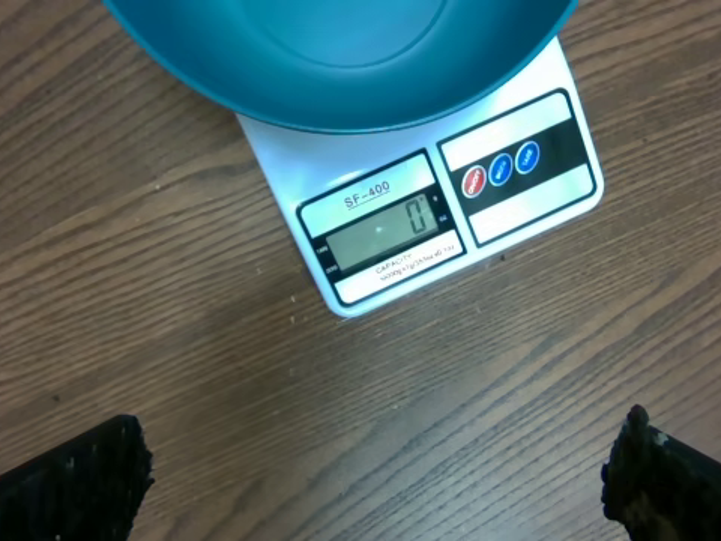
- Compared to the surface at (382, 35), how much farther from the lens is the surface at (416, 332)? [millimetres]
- around 53 millimeters
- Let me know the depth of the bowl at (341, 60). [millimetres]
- around 206 millimeters
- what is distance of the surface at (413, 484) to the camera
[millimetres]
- around 268 millimeters
